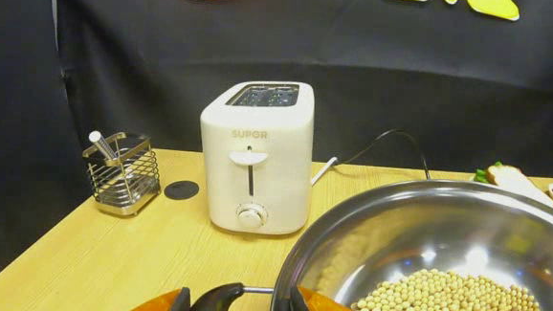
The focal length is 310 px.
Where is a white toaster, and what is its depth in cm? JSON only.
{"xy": [256, 122], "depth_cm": 28.3}
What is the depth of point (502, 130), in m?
0.507
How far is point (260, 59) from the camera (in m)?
0.549
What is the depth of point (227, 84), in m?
0.573
